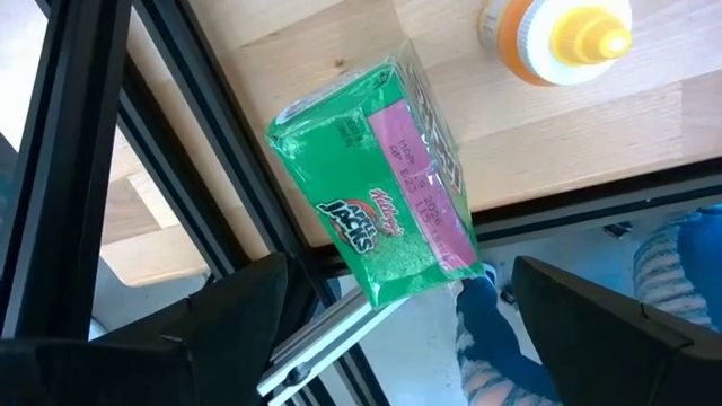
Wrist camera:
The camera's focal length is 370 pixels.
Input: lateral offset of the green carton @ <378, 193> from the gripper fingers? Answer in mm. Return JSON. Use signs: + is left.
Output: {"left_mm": 6}
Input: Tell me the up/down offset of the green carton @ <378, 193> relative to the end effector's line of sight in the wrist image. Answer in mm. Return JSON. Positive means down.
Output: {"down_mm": -24}
